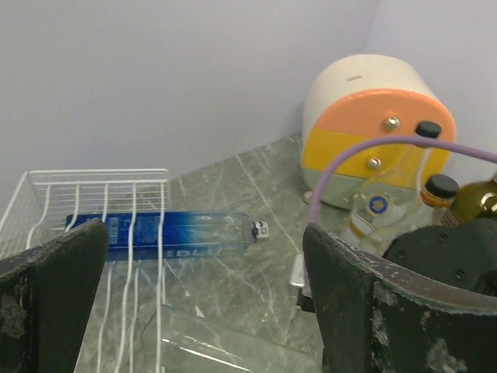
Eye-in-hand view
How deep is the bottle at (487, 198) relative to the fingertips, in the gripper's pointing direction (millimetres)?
160 mm
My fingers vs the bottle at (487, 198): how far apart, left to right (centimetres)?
Right: 32.1 cm
